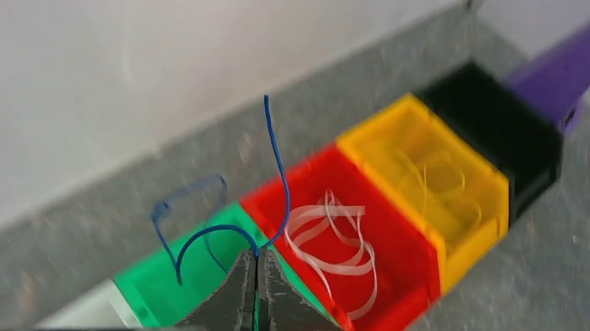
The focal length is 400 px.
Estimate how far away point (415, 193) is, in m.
0.469
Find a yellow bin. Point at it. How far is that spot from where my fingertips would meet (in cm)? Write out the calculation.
Where the fingertips would meet: pixel (256, 260), depth ≈ 14.9 cm
Yellow bin: pixel (446, 188), depth ≈ 45.2 cm
Ahead = object depth - fingertip depth = 45.2 - 14.9 = 30.3 cm
Right of the fingertips ≈ 21.4 cm
Down from the fingertips ≈ -4.4 cm
Total distance = √(ahead² + right² + down²) = √(30.3² + 21.4² + (-4.4)²) = 37.4 cm
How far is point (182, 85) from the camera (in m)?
0.410
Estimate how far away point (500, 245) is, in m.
0.458
